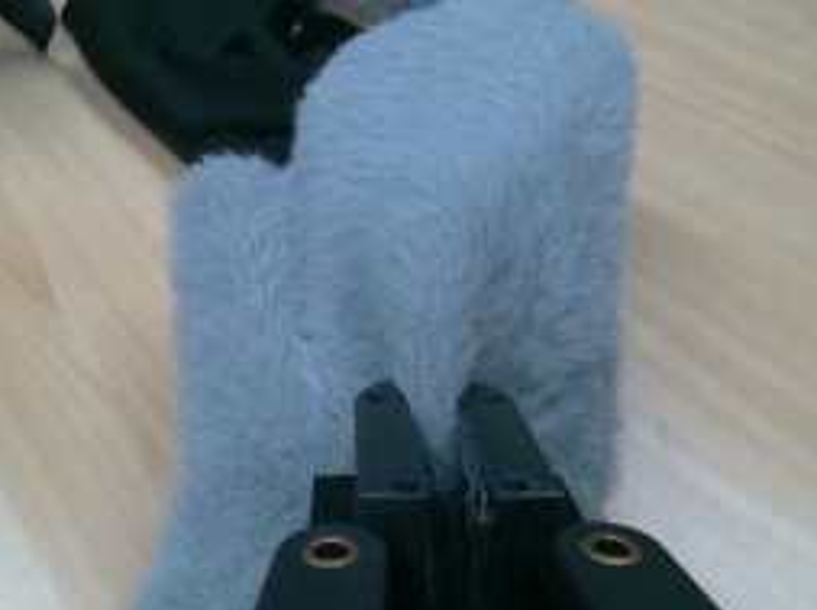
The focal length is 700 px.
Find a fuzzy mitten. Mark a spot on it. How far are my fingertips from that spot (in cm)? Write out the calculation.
Where the fingertips would meet: pixel (425, 440), depth ≈ 11.2 cm
Fuzzy mitten: pixel (447, 243), depth ≈ 11.7 cm
Forward = object depth - fingertip depth = 11.7 - 11.2 = 0.5 cm
Right of the fingertips ≈ 0.4 cm
Down from the fingertips ≈ -3.2 cm
Distance = √(forward² + right² + down²) = √(0.5² + 0.4² + (-3.2)²) = 3.3 cm
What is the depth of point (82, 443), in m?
0.188
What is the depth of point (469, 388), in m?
0.117
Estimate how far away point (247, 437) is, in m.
0.140
